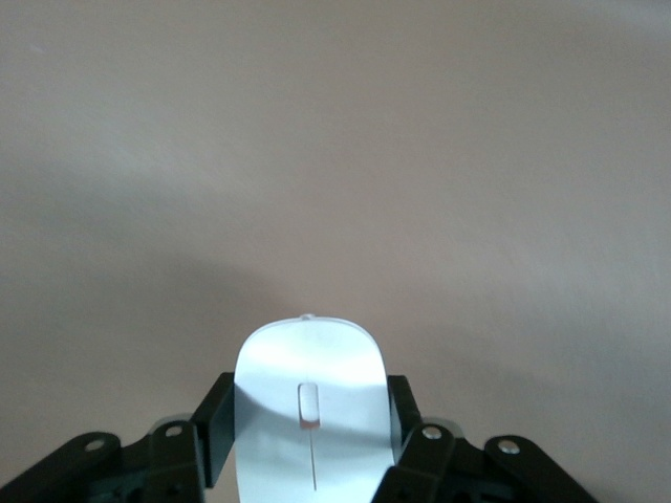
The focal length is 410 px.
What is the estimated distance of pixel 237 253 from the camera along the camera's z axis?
275 millimetres

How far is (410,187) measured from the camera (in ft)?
0.880

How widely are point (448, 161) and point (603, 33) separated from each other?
12.9 cm

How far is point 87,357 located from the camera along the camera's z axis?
28.2 cm

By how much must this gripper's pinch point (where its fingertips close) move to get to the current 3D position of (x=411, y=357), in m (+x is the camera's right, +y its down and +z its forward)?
(0.059, 0.006, 0.108)

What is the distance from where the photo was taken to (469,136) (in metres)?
0.266

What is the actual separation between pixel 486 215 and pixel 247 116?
0.563ft

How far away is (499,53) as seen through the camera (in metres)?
0.263

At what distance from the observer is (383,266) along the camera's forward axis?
27.1 centimetres

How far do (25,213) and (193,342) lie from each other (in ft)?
0.484

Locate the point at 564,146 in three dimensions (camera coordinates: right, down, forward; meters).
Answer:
(0.147, -0.072, 0.263)

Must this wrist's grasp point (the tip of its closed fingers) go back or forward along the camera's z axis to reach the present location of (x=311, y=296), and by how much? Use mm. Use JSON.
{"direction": "forward", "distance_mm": 109}

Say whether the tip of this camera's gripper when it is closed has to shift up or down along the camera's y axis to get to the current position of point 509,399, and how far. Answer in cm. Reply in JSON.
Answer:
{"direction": "down", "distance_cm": 3.4}

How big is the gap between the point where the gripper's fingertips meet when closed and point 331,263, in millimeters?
122

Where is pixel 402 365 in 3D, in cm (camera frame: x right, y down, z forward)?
(4.3, 7.3, 27.3)

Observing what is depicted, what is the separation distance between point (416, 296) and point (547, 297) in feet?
0.284

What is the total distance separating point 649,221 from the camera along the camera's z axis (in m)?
0.263

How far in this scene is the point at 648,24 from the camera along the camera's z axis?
0.259 metres

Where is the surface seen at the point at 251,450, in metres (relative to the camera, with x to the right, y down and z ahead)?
(-0.030, 0.066, 0.137)

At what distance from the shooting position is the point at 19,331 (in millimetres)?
283

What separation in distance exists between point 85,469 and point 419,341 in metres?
0.210

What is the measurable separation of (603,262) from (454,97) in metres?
0.146
